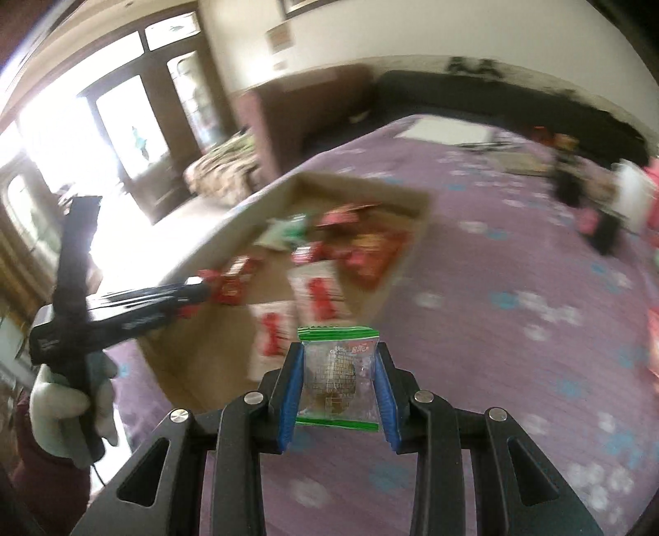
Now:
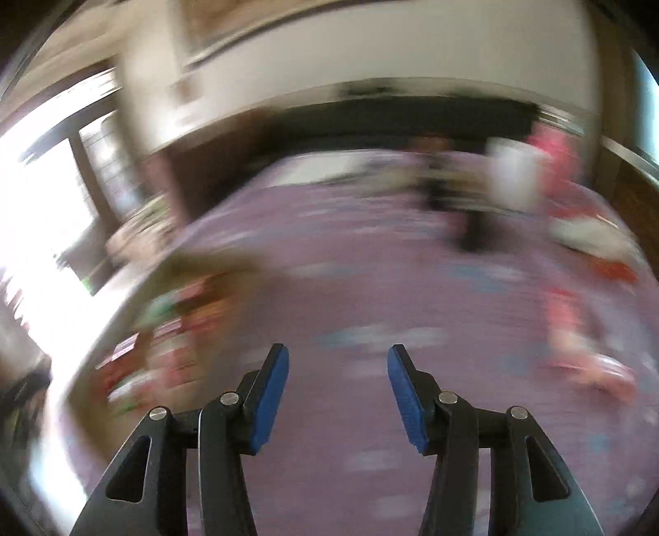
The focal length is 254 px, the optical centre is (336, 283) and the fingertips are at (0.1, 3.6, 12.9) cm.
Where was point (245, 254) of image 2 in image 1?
[401, 190]
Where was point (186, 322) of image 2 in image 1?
[325, 251]
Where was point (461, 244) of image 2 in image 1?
[591, 242]
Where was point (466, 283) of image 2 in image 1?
[598, 278]
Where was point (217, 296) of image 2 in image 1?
[362, 230]
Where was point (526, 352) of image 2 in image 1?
[635, 353]
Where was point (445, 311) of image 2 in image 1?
[585, 299]
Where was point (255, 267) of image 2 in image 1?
[415, 208]
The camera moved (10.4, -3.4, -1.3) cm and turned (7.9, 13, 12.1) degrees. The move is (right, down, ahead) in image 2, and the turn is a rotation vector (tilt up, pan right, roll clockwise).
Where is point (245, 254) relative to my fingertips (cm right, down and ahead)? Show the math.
In image 1: (401, 190)
Lens distortion: too large to triangulate
Depth by eye: about 28.9 cm
Right of the camera: about -10.9 cm
Down from the camera: about -3.5 cm
From the fingertips = (right, down, depth) - fingertips = (-10.9, -3.5, 28.9) - (0.1, 3.6, 12.9) = (-11.0, -7.1, 16.0) cm
Would closing now pinch that exact spot? no
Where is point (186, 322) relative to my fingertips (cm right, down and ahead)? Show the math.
In image 1: (325, 251)
Lens distortion: too large to triangulate
Depth by eye: about 25.1 cm
Right of the camera: about -17.2 cm
Down from the camera: about 4.5 cm
From the fingertips = (right, down, depth) - fingertips = (-17.2, 4.5, 25.1) - (0.1, 3.6, 12.9) = (-17.3, 0.9, 12.2) cm
Would closing now pinch that exact spot? no
